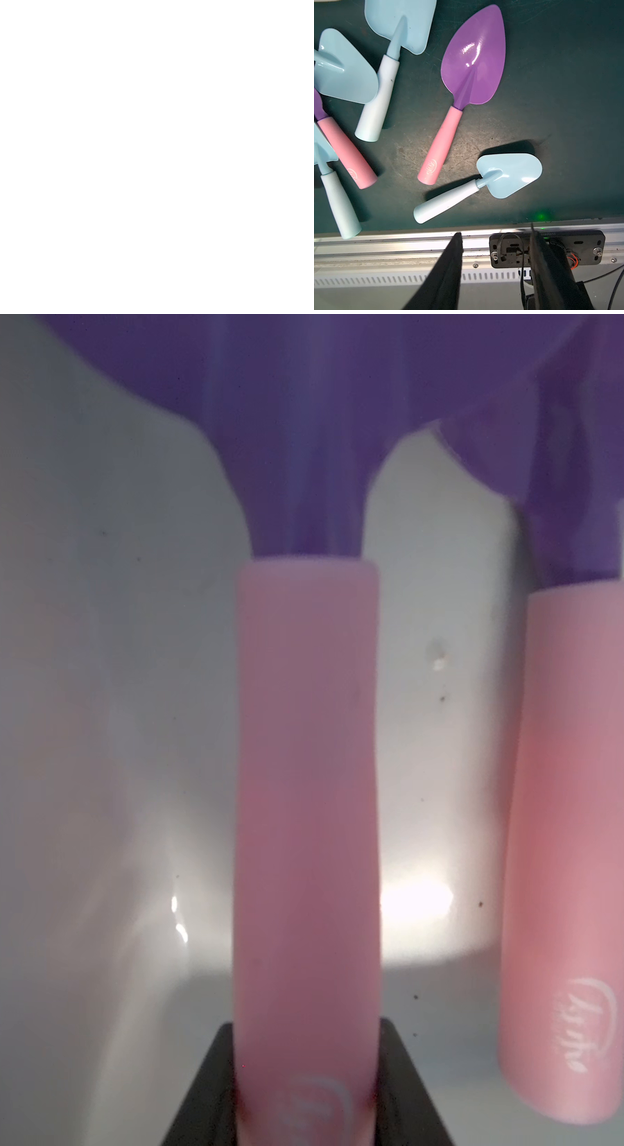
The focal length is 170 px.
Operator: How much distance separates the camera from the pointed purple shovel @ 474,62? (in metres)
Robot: 0.206
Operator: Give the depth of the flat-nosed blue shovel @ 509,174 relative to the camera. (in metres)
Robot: 0.248
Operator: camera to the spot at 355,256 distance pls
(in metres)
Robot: 0.376
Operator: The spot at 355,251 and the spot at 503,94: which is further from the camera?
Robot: spot at 355,251
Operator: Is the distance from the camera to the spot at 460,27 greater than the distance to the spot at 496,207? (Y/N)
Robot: N
